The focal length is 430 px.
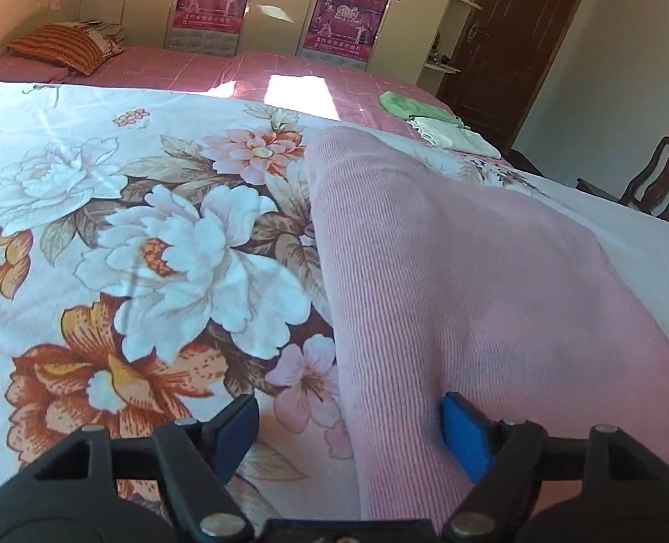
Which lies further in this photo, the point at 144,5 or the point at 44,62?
the point at 144,5

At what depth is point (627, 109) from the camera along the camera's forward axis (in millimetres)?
2167

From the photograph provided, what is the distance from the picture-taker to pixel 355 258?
0.197 m

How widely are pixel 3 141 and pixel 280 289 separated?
26.9cm

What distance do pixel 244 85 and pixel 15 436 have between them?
51.50 inches

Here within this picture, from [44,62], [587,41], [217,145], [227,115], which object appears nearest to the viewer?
[217,145]

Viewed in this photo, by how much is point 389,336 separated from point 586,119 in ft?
10.489

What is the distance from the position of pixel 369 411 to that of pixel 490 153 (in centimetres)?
133.4

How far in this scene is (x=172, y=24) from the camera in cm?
190.7

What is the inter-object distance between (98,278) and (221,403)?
9.1cm

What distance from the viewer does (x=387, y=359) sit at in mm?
159

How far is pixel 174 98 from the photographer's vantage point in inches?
14.32

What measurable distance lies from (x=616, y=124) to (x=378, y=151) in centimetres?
288.6

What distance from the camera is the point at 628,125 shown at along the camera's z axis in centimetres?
216.6

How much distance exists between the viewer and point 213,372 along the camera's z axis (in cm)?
16.7

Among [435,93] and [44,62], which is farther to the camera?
[435,93]

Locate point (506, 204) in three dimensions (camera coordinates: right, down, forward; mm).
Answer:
(133, -54, 309)

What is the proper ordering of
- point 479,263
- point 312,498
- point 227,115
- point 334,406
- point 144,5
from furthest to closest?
point 144,5 > point 227,115 > point 479,263 > point 334,406 > point 312,498

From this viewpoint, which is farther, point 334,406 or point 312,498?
point 334,406

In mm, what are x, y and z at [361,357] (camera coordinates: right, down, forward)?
(11, 34, 163)

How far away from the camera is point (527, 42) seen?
8.664ft

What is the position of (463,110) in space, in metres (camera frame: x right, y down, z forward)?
(0.969, -1.250, 2.969)

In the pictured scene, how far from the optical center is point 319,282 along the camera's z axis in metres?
0.225
